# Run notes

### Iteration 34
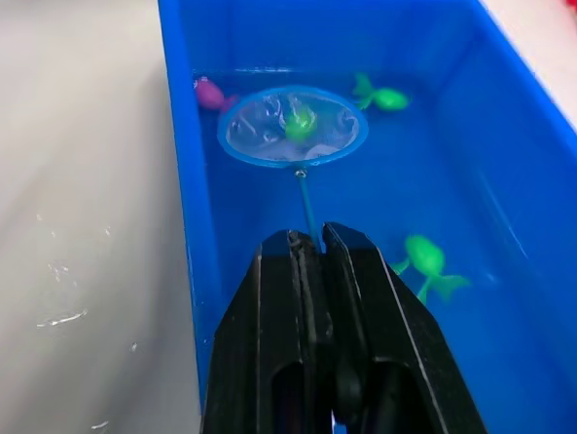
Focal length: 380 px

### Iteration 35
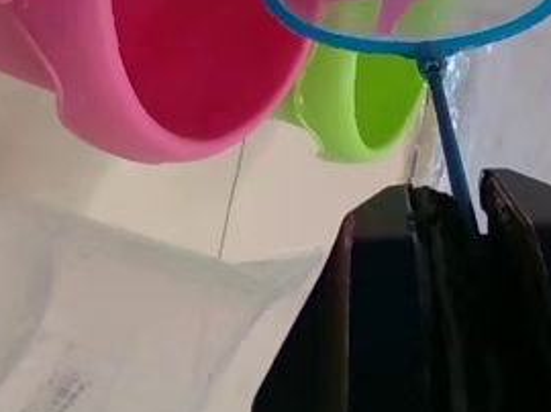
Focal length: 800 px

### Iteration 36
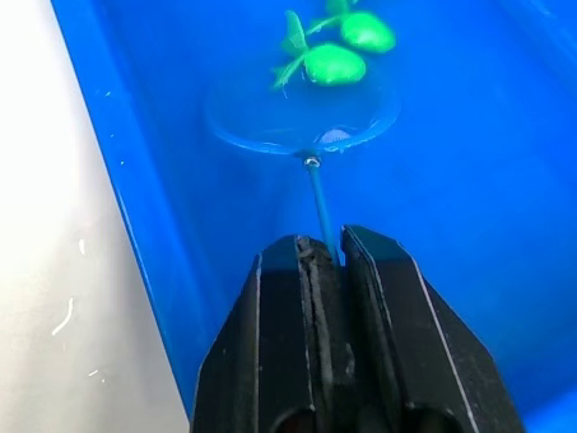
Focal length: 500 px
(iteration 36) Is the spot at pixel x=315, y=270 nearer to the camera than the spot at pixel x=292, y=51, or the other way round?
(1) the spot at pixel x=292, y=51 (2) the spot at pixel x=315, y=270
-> (2) the spot at pixel x=315, y=270
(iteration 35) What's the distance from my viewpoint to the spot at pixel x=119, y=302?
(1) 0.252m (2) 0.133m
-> (1) 0.252m
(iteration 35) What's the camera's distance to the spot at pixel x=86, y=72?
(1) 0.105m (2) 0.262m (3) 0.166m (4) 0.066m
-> (3) 0.166m
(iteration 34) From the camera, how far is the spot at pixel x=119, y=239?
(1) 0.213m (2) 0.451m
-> (1) 0.213m
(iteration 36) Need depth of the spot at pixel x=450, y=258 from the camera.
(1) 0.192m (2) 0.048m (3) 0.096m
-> (1) 0.192m
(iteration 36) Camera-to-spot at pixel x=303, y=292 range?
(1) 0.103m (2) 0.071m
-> (2) 0.071m
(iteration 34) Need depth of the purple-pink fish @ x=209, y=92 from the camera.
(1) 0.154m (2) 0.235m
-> (2) 0.235m
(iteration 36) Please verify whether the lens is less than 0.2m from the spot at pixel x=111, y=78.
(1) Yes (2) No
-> (1) Yes
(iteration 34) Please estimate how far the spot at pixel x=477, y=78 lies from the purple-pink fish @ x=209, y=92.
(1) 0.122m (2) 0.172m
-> (2) 0.172m
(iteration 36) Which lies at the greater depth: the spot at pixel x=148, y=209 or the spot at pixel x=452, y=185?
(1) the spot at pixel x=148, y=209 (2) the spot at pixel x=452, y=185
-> (2) the spot at pixel x=452, y=185
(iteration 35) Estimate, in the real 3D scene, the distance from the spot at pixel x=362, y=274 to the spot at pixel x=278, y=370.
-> 0.010m.
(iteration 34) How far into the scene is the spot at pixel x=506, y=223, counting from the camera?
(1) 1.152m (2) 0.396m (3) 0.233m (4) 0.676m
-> (3) 0.233m
